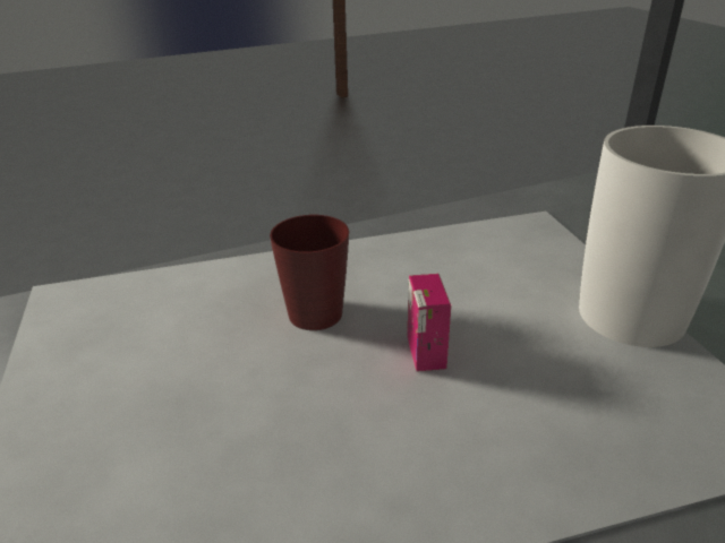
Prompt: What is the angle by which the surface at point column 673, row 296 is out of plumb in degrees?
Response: 3

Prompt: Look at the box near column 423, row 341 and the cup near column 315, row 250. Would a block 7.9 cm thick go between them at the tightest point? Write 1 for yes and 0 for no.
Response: 0

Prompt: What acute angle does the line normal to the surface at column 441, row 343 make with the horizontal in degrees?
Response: 0

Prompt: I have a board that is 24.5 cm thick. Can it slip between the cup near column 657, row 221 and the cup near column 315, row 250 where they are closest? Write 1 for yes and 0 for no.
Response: 0

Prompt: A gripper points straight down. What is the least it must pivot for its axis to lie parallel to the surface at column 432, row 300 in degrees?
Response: 88

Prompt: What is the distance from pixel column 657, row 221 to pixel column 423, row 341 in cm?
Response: 15.6

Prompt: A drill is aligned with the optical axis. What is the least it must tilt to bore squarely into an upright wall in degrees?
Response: 32

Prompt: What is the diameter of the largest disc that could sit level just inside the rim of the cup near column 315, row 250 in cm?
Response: 5.1

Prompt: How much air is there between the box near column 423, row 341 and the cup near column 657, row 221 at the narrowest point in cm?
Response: 10.4

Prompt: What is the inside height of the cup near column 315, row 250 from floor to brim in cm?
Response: 6.1

